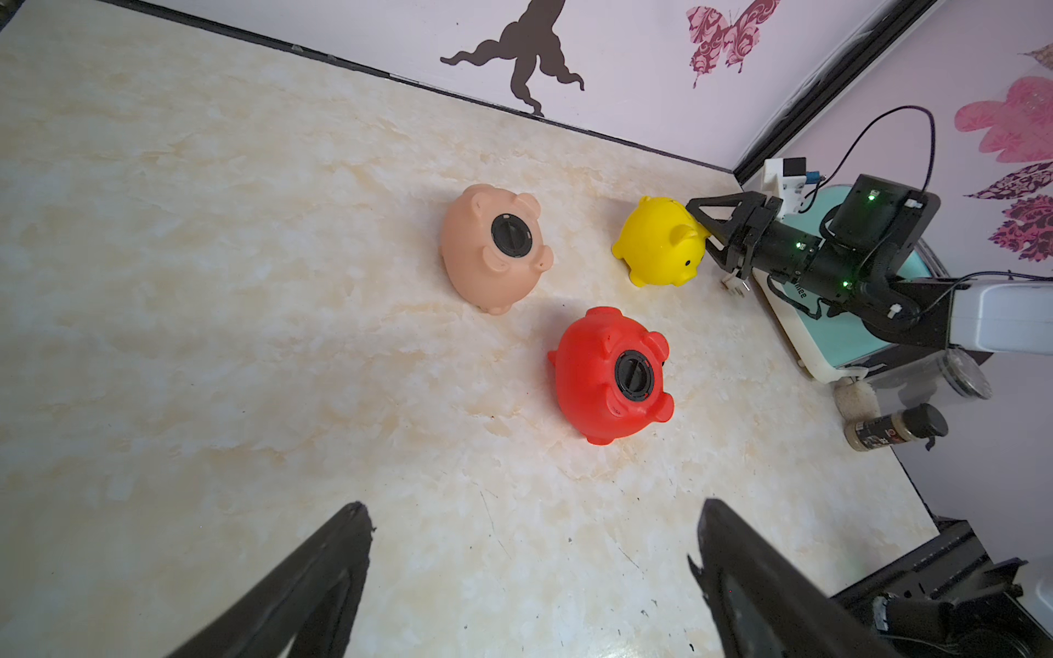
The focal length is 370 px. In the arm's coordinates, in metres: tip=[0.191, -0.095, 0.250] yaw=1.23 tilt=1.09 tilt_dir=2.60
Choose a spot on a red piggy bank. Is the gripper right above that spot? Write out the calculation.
Red piggy bank: at (609, 359)
Spot straight below the gripper: (416, 556)
Offset right in the picture: about 0.130 m
Offset up in the picture: about 0.136 m
Picture right, in the arm's axes = (cos(yaw), sin(yaw)) = (cos(1.23), sin(1.23)) = (0.334, 0.942)
Picture up, in the arm's axes = (-sin(yaw), cos(yaw)) = (-0.942, 0.334)
Move = offset right * picture right + offset up * picture up = 0.130 * (0.334, 0.942) + 0.136 * (-0.942, 0.334) = (-0.085, 0.168) m
Goal = tip + move = (0.191, -0.095) + (-0.085, 0.168) = (0.106, 0.073) m
Length of the move = sqrt((-0.085)^2 + 0.168^2) = 0.188 m
Lined up (within 0.02 m)? 0.188 >= 0.02, so no
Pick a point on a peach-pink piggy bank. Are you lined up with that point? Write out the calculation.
Peach-pink piggy bank: at (495, 252)
Spot straight below the gripper: (416, 556)
Offset right in the picture: about 0.022 m
Offset up in the picture: about 0.219 m
Picture right, in the arm's axes = (cos(yaw), sin(yaw)) = (cos(1.23), sin(1.23)) = (0.334, 0.942)
Picture up, in the arm's axes = (-sin(yaw), cos(yaw)) = (-0.942, 0.334)
Move = offset right * picture right + offset up * picture up = 0.022 * (0.334, 0.942) + 0.219 * (-0.942, 0.334) = (-0.199, 0.094) m
Goal = tip + move = (0.191, -0.095) + (-0.199, 0.094) = (-0.008, -0.001) m
Length of the move = sqrt((-0.199)^2 + 0.094^2) = 0.220 m
Lined up (within 0.02 m)? 0.220 >= 0.02, so no
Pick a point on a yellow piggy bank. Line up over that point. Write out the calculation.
Yellow piggy bank: at (660, 245)
Spot straight below the gripper: (416, 556)
Offset right in the picture: about 0.235 m
Offset up in the picture: about 0.312 m
Picture right, in the arm's axes = (cos(yaw), sin(yaw)) = (cos(1.23), sin(1.23)) = (0.334, 0.942)
Picture up, in the arm's axes = (-sin(yaw), cos(yaw)) = (-0.942, 0.334)
Move = offset right * picture right + offset up * picture up = 0.235 * (0.334, 0.942) + 0.312 * (-0.942, 0.334) = (-0.215, 0.326) m
Goal = tip + move = (0.191, -0.095) + (-0.215, 0.326) = (-0.024, 0.231) m
Length of the move = sqrt((-0.215)^2 + 0.326^2) = 0.391 m
Lined up before moving (within 0.02 m)? 0.391 >= 0.02, so no
